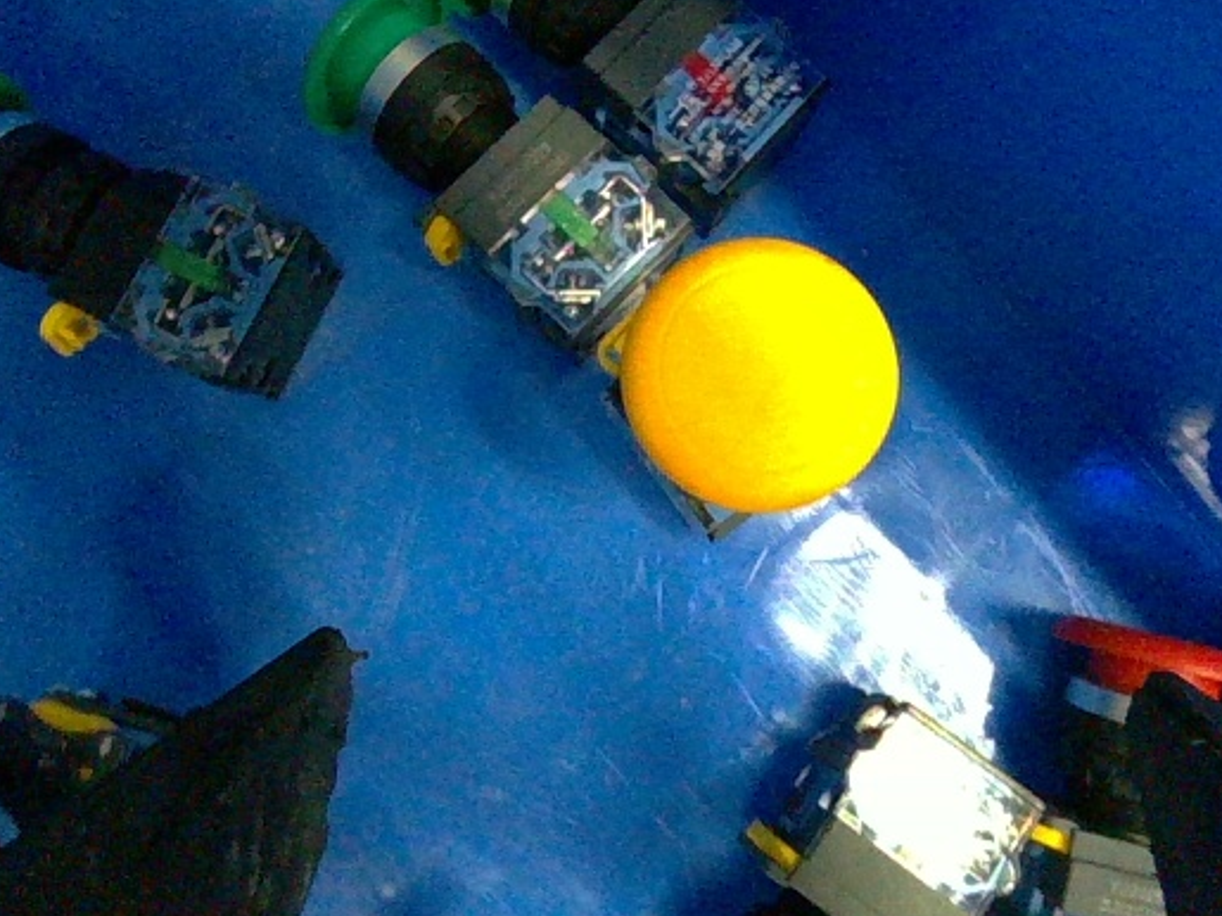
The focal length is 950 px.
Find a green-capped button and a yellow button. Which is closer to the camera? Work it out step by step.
Green-capped button: pixel (402, 62), depth: about 17.9 cm
Yellow button: pixel (758, 376), depth: about 12.4 cm
Compare the depths: 12.4 < 17.9
Closer to the camera: yellow button
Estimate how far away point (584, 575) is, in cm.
20.0
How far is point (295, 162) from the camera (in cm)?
20.7
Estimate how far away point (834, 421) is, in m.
0.125
